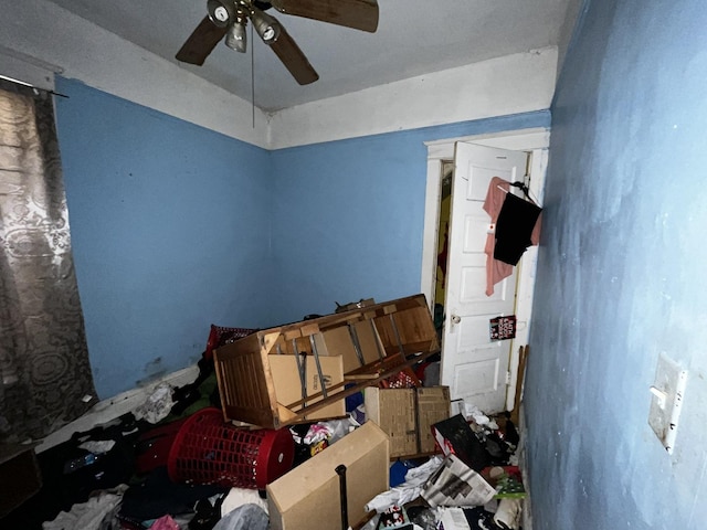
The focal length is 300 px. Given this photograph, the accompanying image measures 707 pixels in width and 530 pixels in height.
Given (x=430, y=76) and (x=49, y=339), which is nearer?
(x=49, y=339)

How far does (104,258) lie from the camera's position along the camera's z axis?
237 centimetres

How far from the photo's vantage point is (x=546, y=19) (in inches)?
79.1

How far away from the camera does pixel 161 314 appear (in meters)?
2.80

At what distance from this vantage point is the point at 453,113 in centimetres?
267

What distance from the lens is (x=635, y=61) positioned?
2.28 ft

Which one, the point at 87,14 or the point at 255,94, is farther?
the point at 255,94

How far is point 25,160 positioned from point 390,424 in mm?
2922

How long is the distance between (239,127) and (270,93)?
20.5 inches

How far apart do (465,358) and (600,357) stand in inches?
67.8

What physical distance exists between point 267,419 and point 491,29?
298cm

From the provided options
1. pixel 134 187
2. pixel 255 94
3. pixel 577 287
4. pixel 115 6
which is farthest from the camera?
pixel 255 94

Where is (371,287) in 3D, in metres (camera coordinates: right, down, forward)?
(0.20, 0.25, 3.26)

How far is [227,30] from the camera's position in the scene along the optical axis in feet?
5.08

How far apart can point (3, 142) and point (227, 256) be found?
1854 millimetres

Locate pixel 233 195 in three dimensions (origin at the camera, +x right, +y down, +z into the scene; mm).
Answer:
(-1371, -790, 3381)

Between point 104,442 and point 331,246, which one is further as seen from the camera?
point 331,246

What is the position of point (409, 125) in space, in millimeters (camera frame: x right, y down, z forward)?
(543, -1359, 2875)

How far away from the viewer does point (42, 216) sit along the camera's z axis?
6.39 feet

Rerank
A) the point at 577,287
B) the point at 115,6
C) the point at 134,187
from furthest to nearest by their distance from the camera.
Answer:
the point at 134,187 → the point at 115,6 → the point at 577,287

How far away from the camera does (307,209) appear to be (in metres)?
3.59

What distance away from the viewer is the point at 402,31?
7.16 feet

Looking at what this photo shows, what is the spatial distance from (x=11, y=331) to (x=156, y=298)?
3.11 ft
